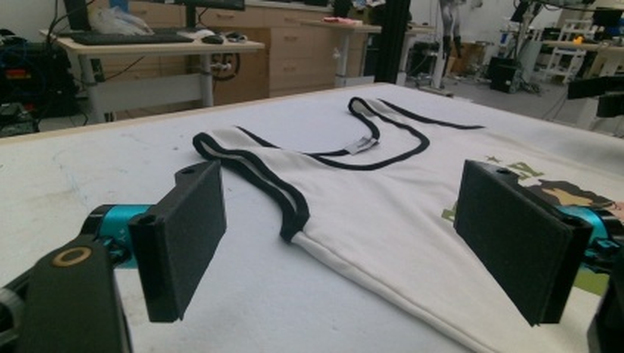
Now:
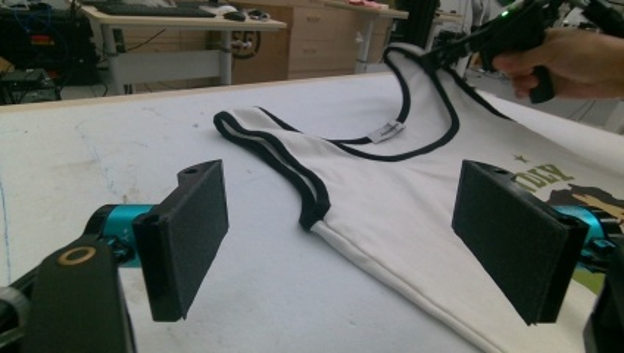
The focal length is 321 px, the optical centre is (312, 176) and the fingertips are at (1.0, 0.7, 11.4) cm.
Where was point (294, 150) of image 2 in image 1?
[273, 166]
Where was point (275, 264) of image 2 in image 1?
[257, 277]
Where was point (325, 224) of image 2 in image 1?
[305, 234]
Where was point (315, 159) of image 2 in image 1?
[294, 173]
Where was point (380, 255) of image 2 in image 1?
[359, 260]
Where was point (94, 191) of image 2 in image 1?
[74, 220]
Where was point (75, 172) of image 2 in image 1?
[54, 203]
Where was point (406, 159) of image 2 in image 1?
[384, 167]
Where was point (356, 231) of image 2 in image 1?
[336, 239]
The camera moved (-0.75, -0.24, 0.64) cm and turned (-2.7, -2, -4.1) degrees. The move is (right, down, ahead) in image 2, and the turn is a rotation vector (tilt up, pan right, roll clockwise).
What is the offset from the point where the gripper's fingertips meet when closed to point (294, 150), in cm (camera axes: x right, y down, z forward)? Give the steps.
In image 1: (273, 166)
Lens distortion: small
Corrected for the turn = (273, 166) rotated by (2.7, 2, 4.1) degrees = (286, 149)
Parallax in x = 286 - 294 = -8 px, too small to triangulate
Depth ~ 28.3 cm
Right of the camera = (x - centre x) * depth / focal length = (294 - 312) * 28.3 / 321 = -1.6 cm
Down from the camera = (y - centre y) * depth / focal length = (150 - 176) * 28.3 / 321 = -2.3 cm
Offset = (right, down, depth) - fingertips = (-1.6, -2.3, 28.3) - (1.0, 0.7, 11.4) = (-2.6, -3.0, 16.9) cm
Between the fingers? no
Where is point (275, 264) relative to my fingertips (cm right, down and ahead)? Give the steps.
In image 1: (257, 277)
Lens distortion: small, but the shift is too small to rely on once the turn is undone
Depth ~ 17.2 cm
Right of the camera = (x - centre x) * depth / focal length = (275 - 312) * 17.2 / 321 = -2.0 cm
Down from the camera = (y - centre y) * depth / focal length = (264 - 176) * 17.2 / 321 = 4.7 cm
Offset = (right, down, depth) - fingertips = (-2.0, 4.7, 17.2) - (1.0, 0.7, 11.4) = (-3.0, 4.0, 5.8) cm
Between the fingers? no
